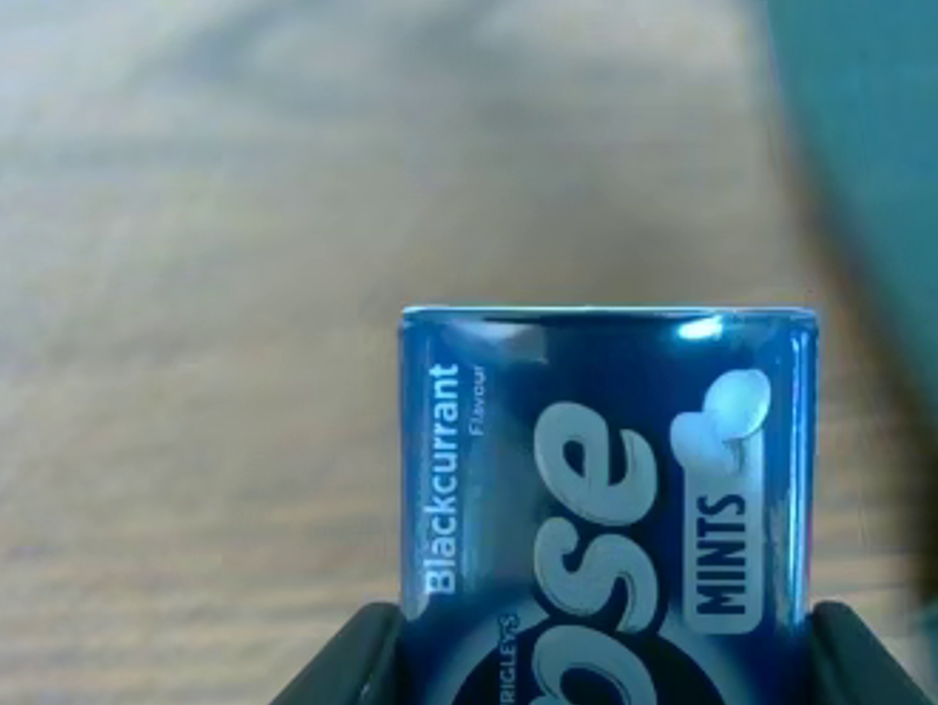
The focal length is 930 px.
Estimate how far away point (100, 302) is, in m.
0.28
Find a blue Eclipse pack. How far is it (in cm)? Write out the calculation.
Location: (606, 424)
Opposite edges: (402, 575), (805, 575)
Apparent size = 805 - 402 = 403 px
Real size ≈ 3.7 cm
Depth = focal length × real size / apparent size = 930 × 3.7 / 403 = 8.5 cm
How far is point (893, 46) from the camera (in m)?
0.31
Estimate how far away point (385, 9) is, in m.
0.32
